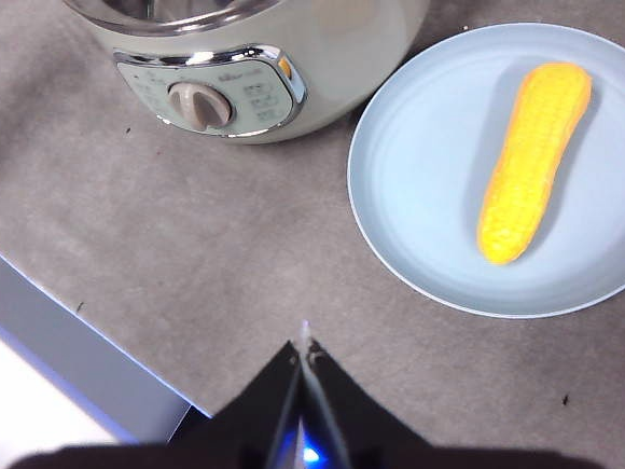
[request] Which side of the image is free of the corn, left or right?
[reply] left
[request] If someone looks at this photo as it is, which side, right or left, should they search for the corn?
[reply] right
[request] Where would you grab the light-blue plate near (427, 142), its right or left side, to pull it in toward the middle of the image?
[reply] left
